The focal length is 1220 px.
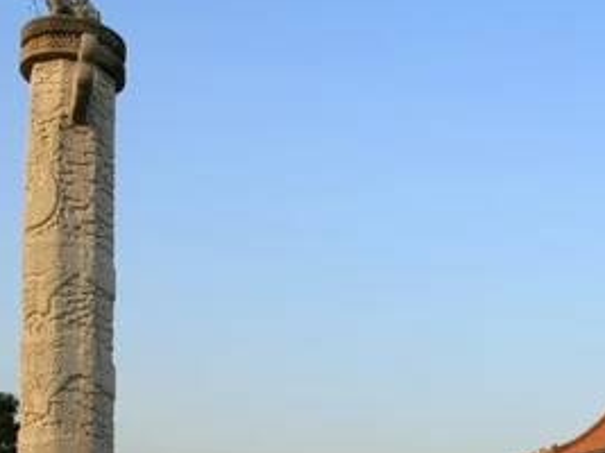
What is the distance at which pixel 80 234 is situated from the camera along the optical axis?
42.3 feet

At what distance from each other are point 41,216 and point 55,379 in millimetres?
1693

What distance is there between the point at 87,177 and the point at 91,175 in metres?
0.05

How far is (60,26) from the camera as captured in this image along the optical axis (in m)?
13.3

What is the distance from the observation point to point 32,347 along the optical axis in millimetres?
12530

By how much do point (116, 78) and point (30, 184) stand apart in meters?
1.61

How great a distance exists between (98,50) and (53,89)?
0.63 meters

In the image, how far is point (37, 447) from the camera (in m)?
12.3

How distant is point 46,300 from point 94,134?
1.83m

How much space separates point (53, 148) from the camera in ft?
42.7

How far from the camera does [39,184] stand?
42.6ft

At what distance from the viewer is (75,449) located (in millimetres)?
12282

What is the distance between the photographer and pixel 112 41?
13657 mm

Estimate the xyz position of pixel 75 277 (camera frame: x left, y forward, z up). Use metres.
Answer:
(2.31, 12.75, -0.53)

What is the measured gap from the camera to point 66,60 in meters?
13.3

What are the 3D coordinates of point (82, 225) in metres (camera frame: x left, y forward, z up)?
(2.26, 12.90, 0.00)

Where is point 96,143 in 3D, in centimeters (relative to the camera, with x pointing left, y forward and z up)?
(216, 1317, 86)

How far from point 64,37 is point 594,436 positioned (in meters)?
21.8
